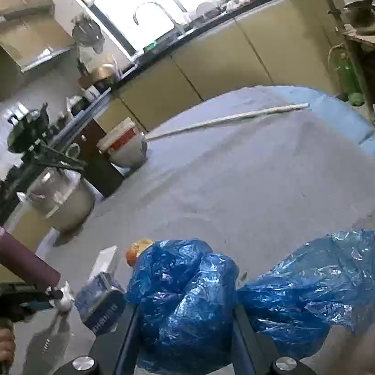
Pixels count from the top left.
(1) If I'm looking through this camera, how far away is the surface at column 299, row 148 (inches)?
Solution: Approx. 15.2 inches
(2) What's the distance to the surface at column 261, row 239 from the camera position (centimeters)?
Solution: Approx. 30.8 centimeters
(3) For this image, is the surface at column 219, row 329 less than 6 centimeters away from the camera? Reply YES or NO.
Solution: NO
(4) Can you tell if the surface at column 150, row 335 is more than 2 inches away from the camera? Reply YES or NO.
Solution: YES
